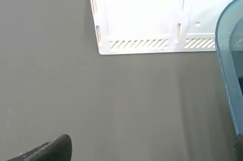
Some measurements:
**Does the white slotted rack seen at (146, 10) lie closer than 4 in to the tips of the claw? Write 1 for yes and 0 for no.**
0

